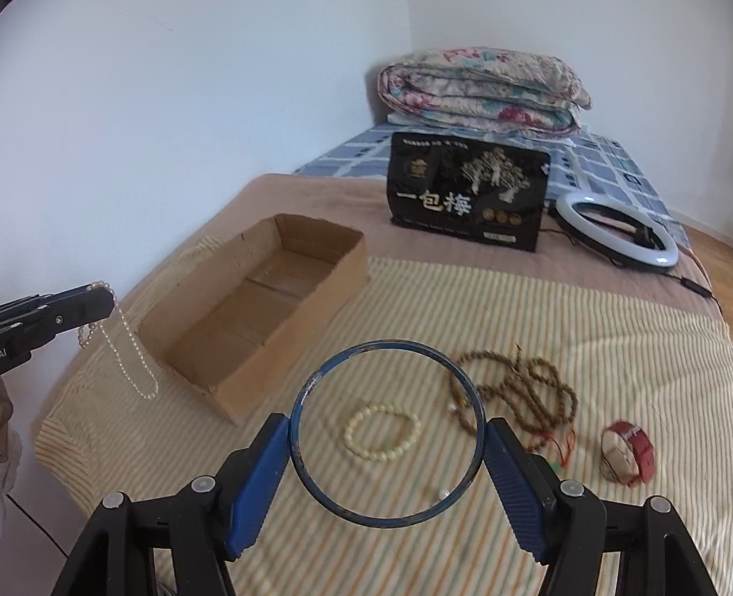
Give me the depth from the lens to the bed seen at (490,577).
16.5 cm

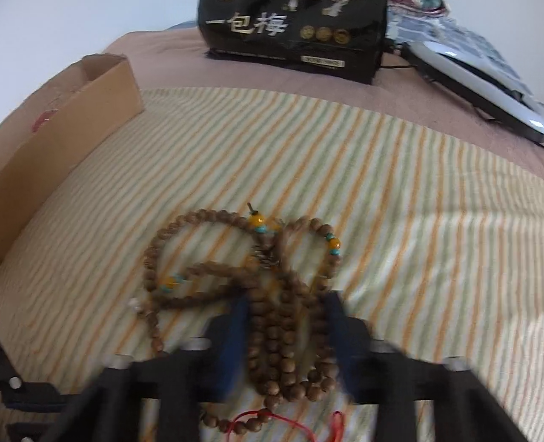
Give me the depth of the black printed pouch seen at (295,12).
22.0 cm

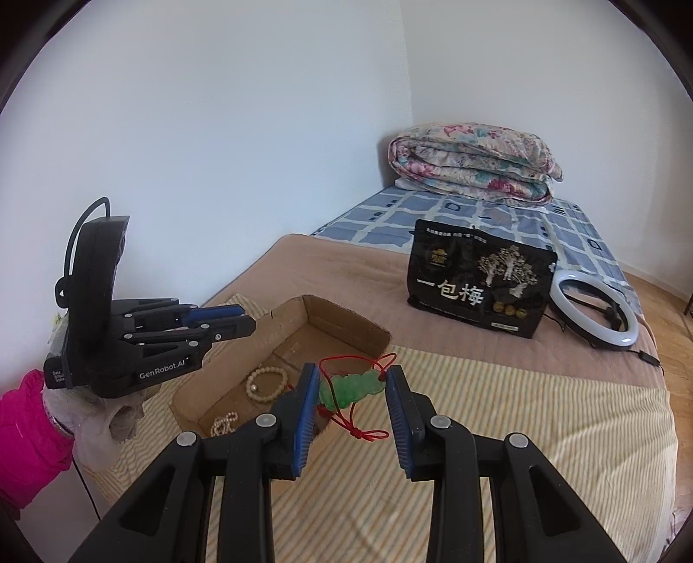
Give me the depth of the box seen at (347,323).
37.6 cm

